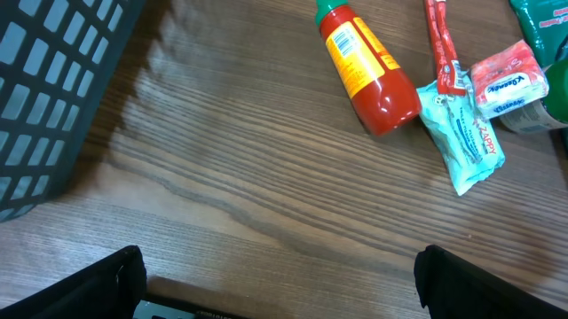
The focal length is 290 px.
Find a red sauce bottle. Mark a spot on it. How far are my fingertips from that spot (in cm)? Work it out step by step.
Where the fingertips would meet: pixel (281, 262), depth ≈ 9.5 cm
Red sauce bottle: pixel (379, 87), depth ≈ 28.3 cm
Forward = object depth - fingertip depth = 28.3 - 9.5 = 18.8 cm
Right of the fingertips ≈ 9.5 cm
Down from the fingertips ≈ -10.6 cm
Straight-line distance = √(forward² + right² + down²) = √(18.8² + 9.5² + (-10.6)²) = 23.6 cm
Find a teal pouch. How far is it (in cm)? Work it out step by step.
Location: (464, 137)
Opposite edges: (443, 94), (483, 179)
Size in pixels = √((483 - 443)² + (179 - 94)²) = 94 px
Physical size ≈ 10.2 cm
Distance = focal length × physical size / size in pixels = 290 × 10.2 / 94 = 31.5 cm
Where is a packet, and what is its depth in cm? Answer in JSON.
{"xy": [508, 75], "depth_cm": 28.7}
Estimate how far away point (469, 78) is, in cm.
32.8
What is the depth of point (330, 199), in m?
0.332
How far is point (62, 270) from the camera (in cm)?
31.9
